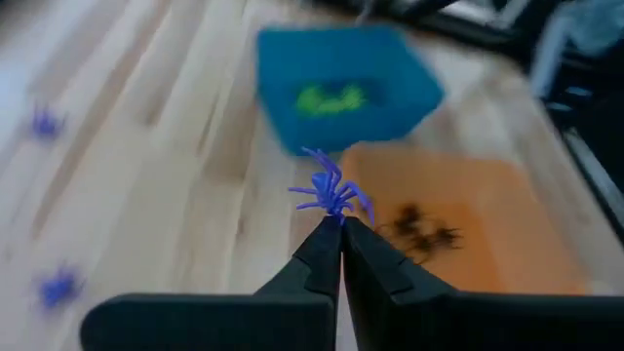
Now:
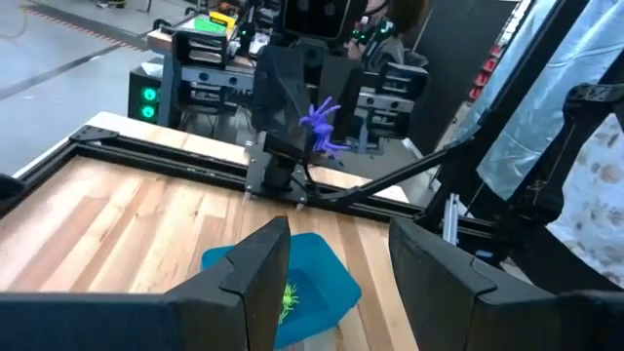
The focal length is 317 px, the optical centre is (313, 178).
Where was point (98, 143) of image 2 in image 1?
out of view
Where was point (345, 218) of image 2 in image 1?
[422, 34]
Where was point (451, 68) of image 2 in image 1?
out of view
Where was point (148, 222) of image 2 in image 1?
[190, 12]
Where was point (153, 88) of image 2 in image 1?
out of view
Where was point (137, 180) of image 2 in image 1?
out of view
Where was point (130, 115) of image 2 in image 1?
out of view
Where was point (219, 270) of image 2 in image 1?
on the gripper
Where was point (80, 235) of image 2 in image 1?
[115, 17]
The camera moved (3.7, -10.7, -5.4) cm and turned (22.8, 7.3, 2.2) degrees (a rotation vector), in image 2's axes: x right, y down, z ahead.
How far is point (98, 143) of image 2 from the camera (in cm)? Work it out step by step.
Same point in image 1: out of view, so can't triangulate
Estimated depth ~ 58.1 cm
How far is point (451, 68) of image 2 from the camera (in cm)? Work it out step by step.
Same point in image 1: out of view, so can't triangulate
Estimated depth ~ 322.7 cm
